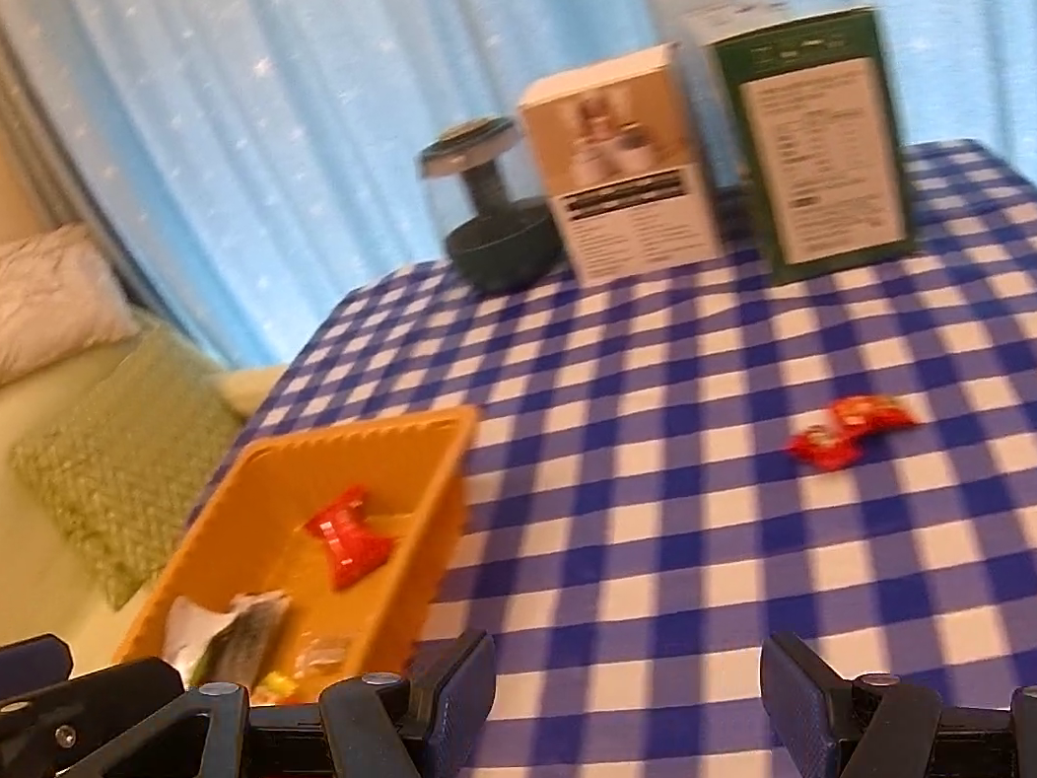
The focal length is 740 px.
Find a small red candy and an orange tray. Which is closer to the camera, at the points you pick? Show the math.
Small red candy: pixel (824, 448), depth ≈ 39.9 cm
Orange tray: pixel (248, 541), depth ≈ 48.0 cm
Comparison: 39.9 < 48.0
Closer to the camera: small red candy
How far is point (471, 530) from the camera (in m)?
0.46
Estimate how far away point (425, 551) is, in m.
0.40
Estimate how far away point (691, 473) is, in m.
0.44
